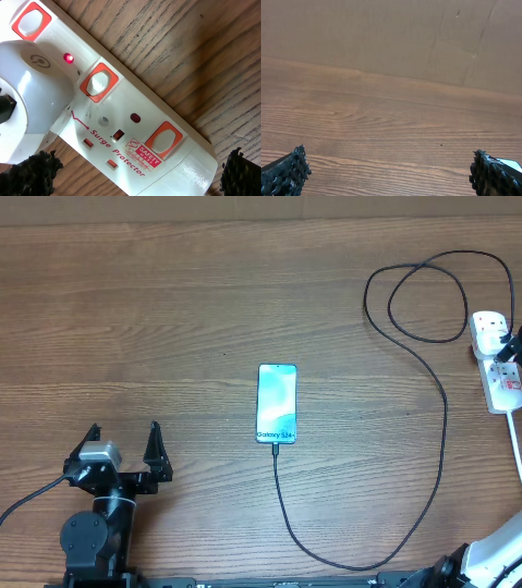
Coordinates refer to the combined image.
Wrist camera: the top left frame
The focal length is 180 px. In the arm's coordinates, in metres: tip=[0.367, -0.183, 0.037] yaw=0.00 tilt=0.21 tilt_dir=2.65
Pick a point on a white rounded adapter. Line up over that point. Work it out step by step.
White rounded adapter: at (22, 103)
Where the gripper would land: (146, 141)
Error right in the picture ≈ -0.051 m
Error up in the picture ≈ 0.035 m
Picture right, in the arm's axes = (cos(yaw), sin(yaw)) = (cos(0.00), sin(0.00)) = (1.000, 0.000)
Picture up, in the arm's axes = (-sin(yaw), cos(yaw)) = (0.000, 1.000)
Move = error right × picture right + error up × picture up = -0.051 × (1.000, 0.000) + 0.035 × (0.000, 1.000) = (-0.051, 0.035) m
New position = tip + move = (0.367, -0.183) + (-0.051, 0.035) = (0.316, -0.148) m
Distance to move = √((-0.051)² + 0.035²) = 0.062 m
Lined up already (within 0.02 m)? 0.062 ≥ 0.02, so no
